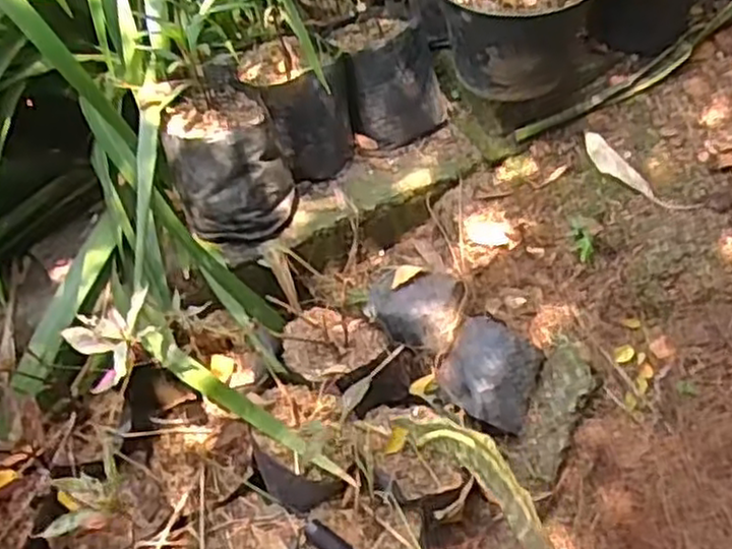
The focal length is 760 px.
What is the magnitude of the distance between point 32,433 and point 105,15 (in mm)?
430

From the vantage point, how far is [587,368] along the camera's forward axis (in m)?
0.786

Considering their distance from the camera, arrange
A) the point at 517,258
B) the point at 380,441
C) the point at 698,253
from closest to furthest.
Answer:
1. the point at 380,441
2. the point at 698,253
3. the point at 517,258

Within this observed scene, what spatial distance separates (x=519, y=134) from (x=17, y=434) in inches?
25.37

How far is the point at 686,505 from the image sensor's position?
2.220 feet

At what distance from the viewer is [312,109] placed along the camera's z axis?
0.869m

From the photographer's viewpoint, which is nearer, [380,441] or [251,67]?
[380,441]

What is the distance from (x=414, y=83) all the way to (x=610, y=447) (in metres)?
0.475

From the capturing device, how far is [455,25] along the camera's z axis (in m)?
0.838

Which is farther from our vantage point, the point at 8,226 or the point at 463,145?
the point at 463,145

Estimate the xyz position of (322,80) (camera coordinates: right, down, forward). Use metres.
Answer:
(-0.049, -0.222, 0.864)

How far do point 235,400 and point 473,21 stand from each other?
47.0 centimetres

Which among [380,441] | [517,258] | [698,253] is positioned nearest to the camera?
[380,441]

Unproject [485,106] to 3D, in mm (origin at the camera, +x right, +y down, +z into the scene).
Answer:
(149, -209, 940)

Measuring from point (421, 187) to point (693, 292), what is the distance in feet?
1.081

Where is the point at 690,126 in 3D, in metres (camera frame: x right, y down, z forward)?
(0.392, -0.178, 0.911)

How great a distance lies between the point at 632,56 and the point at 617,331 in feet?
1.224

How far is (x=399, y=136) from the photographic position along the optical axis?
95.4 centimetres

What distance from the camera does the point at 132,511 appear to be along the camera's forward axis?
77.4 centimetres

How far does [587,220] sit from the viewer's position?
2.847 feet

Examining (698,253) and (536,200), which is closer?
(698,253)

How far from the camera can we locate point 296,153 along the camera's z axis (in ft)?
2.955

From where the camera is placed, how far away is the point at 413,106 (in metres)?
0.930
